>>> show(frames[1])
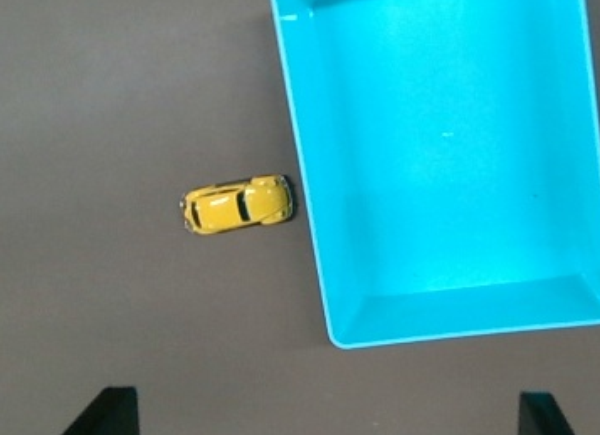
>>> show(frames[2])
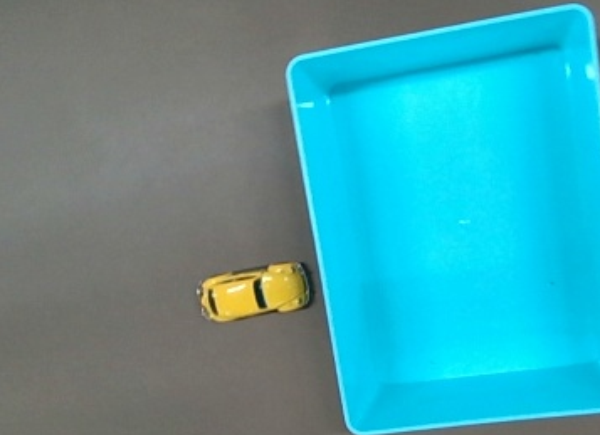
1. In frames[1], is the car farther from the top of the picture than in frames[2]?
no
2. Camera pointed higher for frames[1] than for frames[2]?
no
